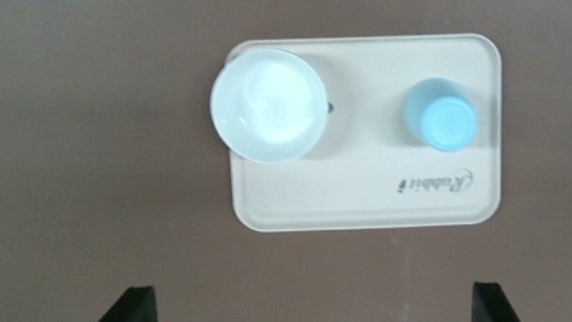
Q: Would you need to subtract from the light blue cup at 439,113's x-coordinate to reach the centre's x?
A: yes
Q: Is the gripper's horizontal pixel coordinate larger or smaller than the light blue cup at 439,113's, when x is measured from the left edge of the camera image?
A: smaller
